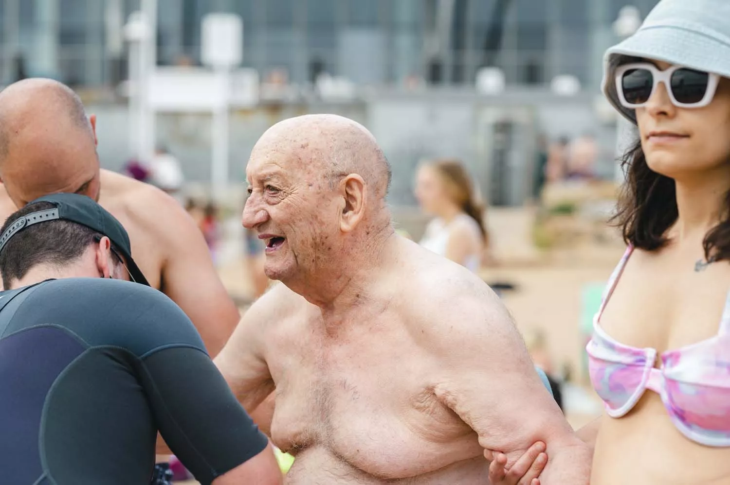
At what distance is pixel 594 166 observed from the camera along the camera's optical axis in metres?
24.2

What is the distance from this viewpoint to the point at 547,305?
17.1m

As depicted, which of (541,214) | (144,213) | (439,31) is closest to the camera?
(144,213)

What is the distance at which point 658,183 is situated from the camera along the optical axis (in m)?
2.38

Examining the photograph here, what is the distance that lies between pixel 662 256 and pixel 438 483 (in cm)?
77

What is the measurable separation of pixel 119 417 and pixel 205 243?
150 centimetres

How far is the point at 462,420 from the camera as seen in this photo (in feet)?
8.30

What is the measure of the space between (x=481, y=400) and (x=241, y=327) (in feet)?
2.67

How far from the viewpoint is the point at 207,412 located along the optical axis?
2215mm

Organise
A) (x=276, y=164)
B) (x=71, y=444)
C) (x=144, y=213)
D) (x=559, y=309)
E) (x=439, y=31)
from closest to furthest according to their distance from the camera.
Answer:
(x=71, y=444), (x=276, y=164), (x=144, y=213), (x=559, y=309), (x=439, y=31)

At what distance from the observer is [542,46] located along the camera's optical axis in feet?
113

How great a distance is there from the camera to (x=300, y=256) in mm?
2617

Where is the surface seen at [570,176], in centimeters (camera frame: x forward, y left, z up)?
(2219, -427, 137)

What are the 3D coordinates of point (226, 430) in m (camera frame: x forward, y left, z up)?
(2.24, 0.29, -0.40)

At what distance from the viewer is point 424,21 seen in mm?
34094

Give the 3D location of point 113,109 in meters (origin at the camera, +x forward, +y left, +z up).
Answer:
(27.66, 6.50, 3.44)

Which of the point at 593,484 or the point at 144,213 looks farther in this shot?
the point at 144,213

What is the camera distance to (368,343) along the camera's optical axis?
2.66 metres

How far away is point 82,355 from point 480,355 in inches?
35.4

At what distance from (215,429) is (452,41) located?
108 ft

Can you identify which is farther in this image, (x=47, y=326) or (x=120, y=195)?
(x=120, y=195)

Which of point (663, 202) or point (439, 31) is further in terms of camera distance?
point (439, 31)

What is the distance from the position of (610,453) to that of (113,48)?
112 ft
